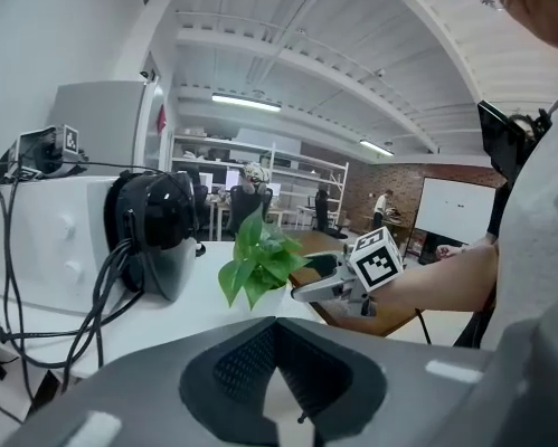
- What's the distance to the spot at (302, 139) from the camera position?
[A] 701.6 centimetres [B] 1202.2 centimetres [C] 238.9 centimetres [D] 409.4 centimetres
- [D]
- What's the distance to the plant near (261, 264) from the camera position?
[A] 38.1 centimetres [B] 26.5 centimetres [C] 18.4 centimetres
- [B]
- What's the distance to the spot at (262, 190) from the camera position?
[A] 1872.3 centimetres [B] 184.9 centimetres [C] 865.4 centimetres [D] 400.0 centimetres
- [B]
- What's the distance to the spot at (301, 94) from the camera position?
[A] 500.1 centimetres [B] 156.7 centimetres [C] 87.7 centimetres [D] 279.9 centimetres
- [D]
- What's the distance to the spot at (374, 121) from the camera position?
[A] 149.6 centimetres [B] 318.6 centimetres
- [B]
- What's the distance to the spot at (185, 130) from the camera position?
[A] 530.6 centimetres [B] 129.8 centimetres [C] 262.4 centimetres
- [C]
